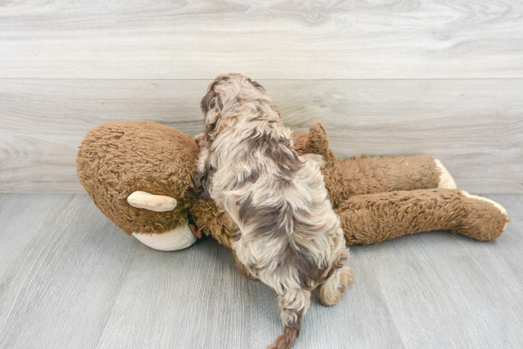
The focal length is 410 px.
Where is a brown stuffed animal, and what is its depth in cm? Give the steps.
Position in the image: (351, 185)
Edge pixels: (79, 176), (505, 211)
Size in pixels = sqrt((505 - 79)^2 + (211 - 176)^2) = 427 px
True size: about 66.0 cm
Depth = focal length * true size / size in pixels = 410 * 66.0 / 427 = 63.4 cm
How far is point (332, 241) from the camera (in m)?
0.519
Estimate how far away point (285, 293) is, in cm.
50.8
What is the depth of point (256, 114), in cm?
56.5
